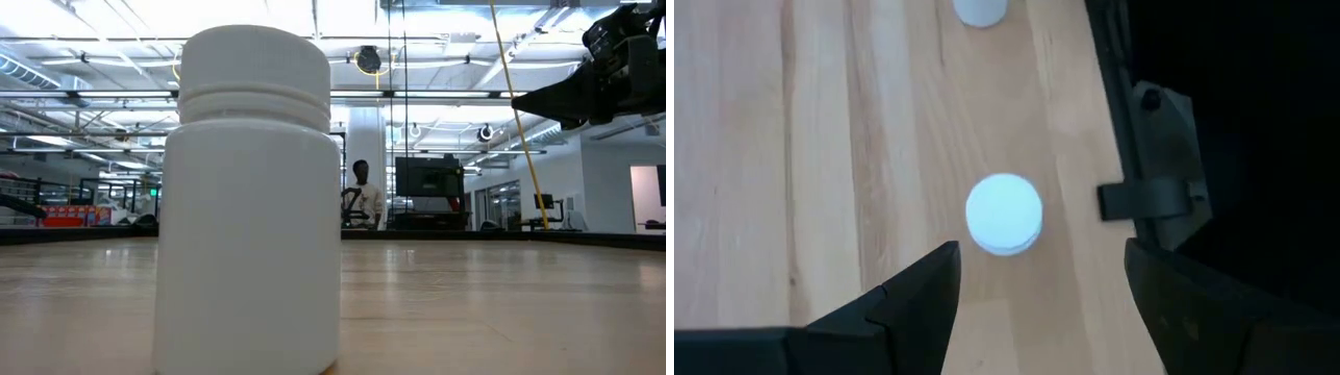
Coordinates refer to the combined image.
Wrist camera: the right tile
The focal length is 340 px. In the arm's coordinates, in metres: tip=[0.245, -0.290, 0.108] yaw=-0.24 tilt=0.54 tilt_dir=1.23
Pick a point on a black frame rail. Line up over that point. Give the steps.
Black frame rail: pixel (1121, 124)
Spot straight below the gripper: (1025, 251)
Error right in the image ≈ 0.077 m
Error up in the image ≈ 0.090 m
Image right, in the arm's axes = (cos(yaw), sin(yaw)) = (cos(-0.24), sin(-0.24)) = (0.971, -0.238)
Image up, in the arm's axes = (-sin(yaw), cos(yaw)) = (0.238, 0.971)
Move = error right · image right + error up · image up = 0.077 · (0.971, -0.238) + 0.090 · (0.238, 0.971) = (0.096, 0.069) m
New position = tip + move = (0.245, -0.290) + (0.096, 0.069) = (0.341, -0.221) m
Length of the move = √(0.096² + 0.069²) = 0.118 m
Lined up before moving (within 0.02 m)? 0.118 ≥ 0.02, so no
